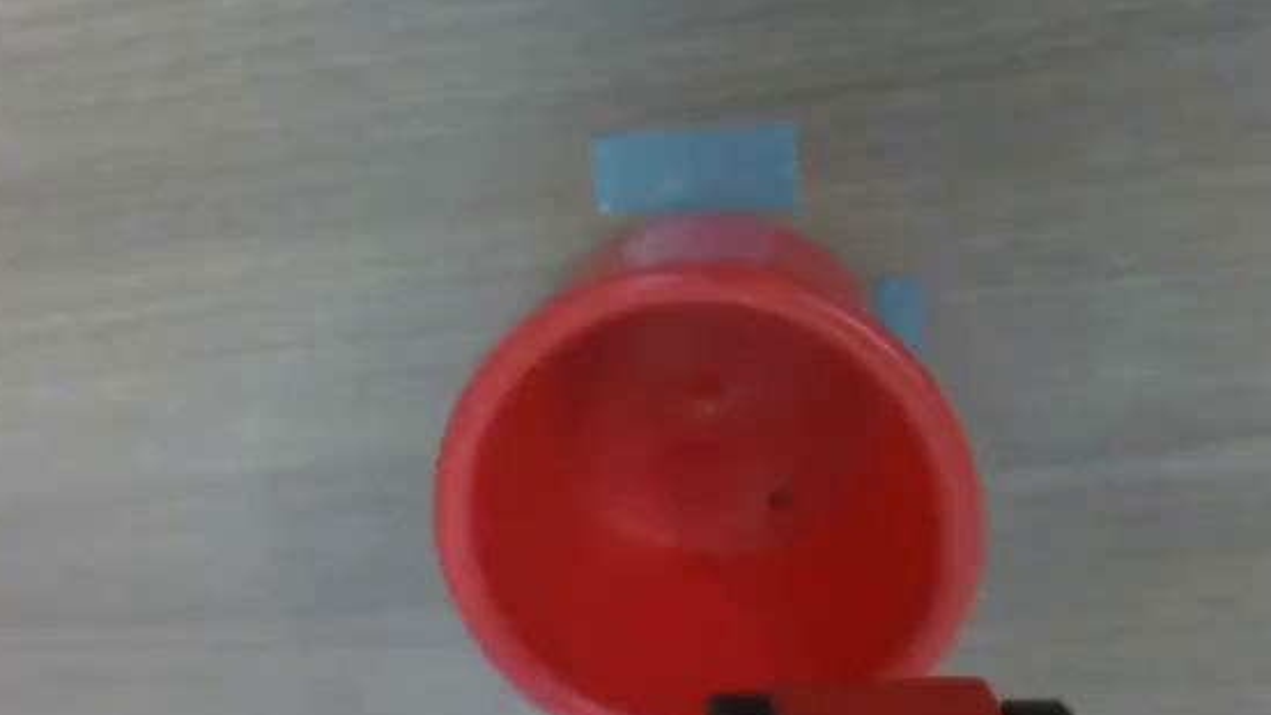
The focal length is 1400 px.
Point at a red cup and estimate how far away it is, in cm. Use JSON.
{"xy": [709, 490], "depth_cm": 31.6}
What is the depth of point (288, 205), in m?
0.315
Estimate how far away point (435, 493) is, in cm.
24.7
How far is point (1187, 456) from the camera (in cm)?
31.0
